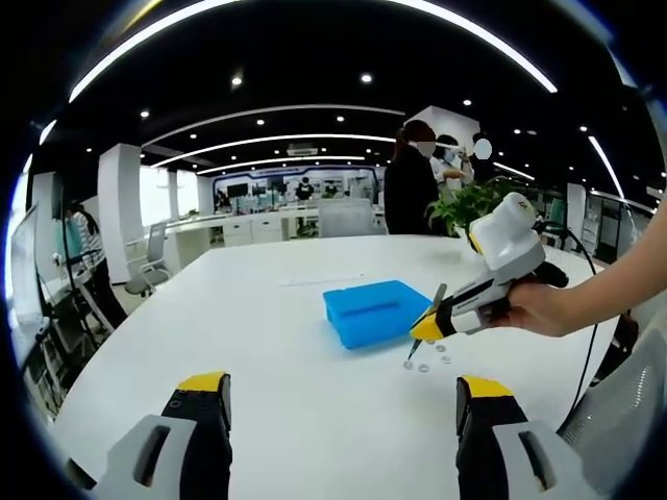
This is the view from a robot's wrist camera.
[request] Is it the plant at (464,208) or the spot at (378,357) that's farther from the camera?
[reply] The plant at (464,208)
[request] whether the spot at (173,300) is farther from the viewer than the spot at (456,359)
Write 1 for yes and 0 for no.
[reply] 1
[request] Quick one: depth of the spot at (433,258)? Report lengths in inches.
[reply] About 30.7 in
